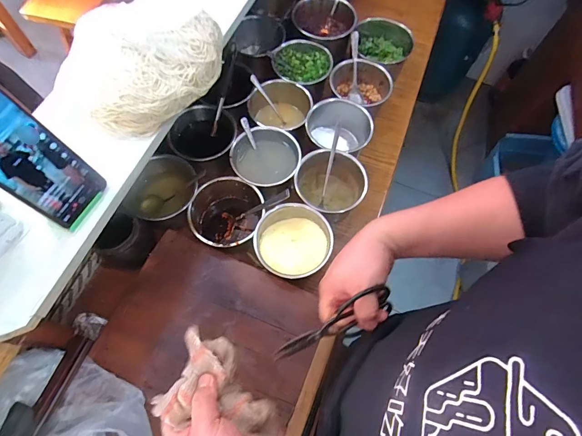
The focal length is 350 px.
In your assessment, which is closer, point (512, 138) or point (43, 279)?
point (43, 279)

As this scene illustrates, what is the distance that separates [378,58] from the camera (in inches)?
32.60

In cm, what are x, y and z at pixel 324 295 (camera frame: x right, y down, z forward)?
(4.3, 9.9, 44.3)

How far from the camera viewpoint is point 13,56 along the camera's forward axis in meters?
1.772

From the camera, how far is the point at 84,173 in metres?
0.420

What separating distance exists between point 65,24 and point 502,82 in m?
1.932

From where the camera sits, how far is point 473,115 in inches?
66.85

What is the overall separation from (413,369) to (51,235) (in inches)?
16.30

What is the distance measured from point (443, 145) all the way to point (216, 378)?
163.2 cm

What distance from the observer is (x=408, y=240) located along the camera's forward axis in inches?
17.01

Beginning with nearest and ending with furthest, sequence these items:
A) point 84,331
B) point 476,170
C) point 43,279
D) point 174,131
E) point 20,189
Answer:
point 20,189
point 43,279
point 84,331
point 174,131
point 476,170

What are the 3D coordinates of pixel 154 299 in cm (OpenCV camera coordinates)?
(-22.9, 13.7, 58.8)

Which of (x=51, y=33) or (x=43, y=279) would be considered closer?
(x=43, y=279)

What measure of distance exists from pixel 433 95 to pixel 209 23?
4.789 ft

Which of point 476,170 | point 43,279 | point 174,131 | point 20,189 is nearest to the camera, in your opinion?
point 20,189

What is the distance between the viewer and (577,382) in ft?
0.559

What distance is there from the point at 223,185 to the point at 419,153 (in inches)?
50.49

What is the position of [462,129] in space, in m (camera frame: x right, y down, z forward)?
(0.819, -0.423, 1.678)

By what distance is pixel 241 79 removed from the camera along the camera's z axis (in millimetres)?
760

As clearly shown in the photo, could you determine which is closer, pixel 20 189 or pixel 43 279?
pixel 20 189

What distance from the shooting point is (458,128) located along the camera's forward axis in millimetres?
1667

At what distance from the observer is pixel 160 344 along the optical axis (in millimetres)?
565

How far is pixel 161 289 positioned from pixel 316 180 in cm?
35.9
